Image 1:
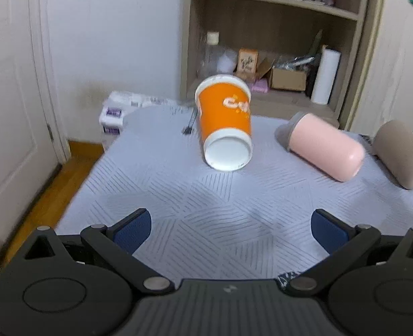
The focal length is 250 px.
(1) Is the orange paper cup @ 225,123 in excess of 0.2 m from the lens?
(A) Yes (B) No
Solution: A
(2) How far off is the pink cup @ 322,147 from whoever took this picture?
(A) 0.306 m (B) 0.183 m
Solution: A
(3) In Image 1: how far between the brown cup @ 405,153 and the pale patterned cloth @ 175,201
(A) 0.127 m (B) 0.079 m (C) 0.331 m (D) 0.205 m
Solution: C
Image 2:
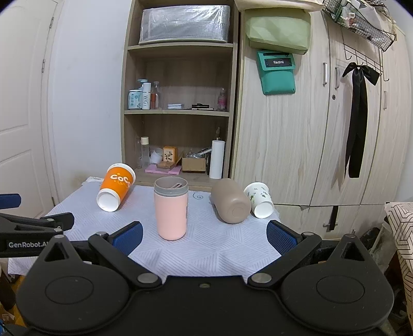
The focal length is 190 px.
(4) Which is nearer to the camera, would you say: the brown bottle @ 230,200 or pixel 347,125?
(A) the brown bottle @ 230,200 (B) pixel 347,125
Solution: A
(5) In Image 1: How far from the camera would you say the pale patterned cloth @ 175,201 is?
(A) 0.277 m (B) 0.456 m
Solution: A
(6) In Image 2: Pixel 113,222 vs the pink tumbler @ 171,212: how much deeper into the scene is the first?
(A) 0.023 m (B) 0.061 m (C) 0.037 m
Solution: B
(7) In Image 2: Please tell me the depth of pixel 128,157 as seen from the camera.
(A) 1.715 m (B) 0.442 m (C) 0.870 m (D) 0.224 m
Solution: C
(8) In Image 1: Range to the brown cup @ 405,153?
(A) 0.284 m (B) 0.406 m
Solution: A
